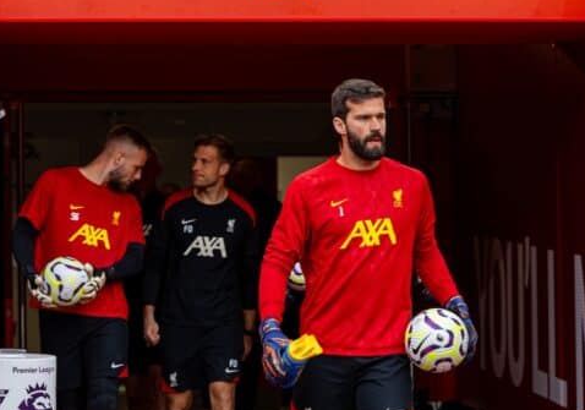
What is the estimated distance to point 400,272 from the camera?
12815 mm

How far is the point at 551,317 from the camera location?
17.3 meters

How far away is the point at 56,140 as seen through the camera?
92.1ft

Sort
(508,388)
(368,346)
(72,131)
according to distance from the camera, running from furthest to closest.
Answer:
(72,131) > (508,388) > (368,346)

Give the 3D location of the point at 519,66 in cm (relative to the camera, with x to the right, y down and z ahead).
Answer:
(134, -82, 1866)

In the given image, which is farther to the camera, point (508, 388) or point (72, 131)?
point (72, 131)

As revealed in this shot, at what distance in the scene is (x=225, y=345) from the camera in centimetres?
1725

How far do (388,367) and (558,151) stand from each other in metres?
4.55

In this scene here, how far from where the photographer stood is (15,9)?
14431mm

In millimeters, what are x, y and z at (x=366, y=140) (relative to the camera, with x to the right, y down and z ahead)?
(300, -263, 12751)

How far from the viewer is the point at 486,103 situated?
803 inches

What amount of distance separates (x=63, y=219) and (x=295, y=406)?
3363mm

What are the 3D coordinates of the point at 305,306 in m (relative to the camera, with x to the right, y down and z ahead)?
(0.05, 0.42, 13.09)

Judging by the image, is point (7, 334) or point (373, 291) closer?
point (373, 291)

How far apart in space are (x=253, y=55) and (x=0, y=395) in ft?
26.4

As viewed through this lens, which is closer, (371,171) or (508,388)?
(371,171)

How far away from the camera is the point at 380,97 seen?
42.6ft

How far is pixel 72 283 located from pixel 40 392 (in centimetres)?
162

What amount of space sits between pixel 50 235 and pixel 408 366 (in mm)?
3807

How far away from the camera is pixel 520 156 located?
18835 millimetres

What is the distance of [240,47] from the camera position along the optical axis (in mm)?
21342

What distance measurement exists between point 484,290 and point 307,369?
8.00 meters

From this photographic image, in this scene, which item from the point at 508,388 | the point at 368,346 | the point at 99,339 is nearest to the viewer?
the point at 368,346
